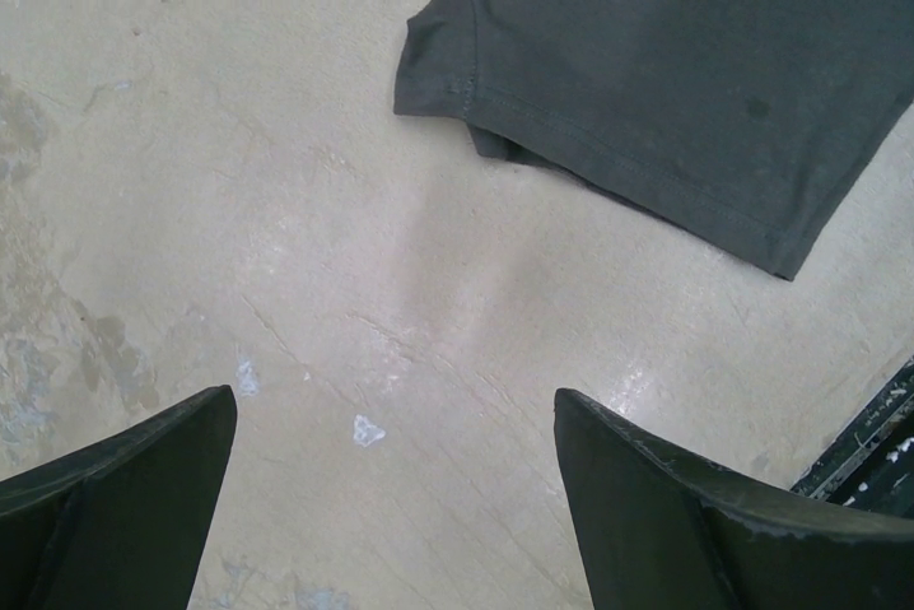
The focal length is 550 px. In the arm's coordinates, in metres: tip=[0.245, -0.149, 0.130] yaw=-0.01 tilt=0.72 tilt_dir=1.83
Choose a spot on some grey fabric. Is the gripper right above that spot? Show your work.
Grey fabric: pixel (717, 107)
Where the gripper would land: (459, 322)
Error right in the picture ≈ 0.107 m
Error up in the picture ≈ 0.096 m
Picture right, in the arm's axes = (cos(yaw), sin(yaw)) = (cos(-0.01), sin(-0.01)) = (1.000, -0.010)
Picture up, in the arm's axes = (-sin(yaw), cos(yaw)) = (0.010, 1.000)
Move = error right × picture right + error up × picture up = 0.107 × (1.000, -0.010) + 0.096 × (0.010, 1.000) = (0.108, 0.095) m
New position = tip + move = (0.245, -0.149) + (0.108, 0.095) = (0.353, -0.054) m
Distance to move = √(0.108² + 0.095²) = 0.144 m
Lined up (within 0.02 m)? 0.144 ≥ 0.02, so no
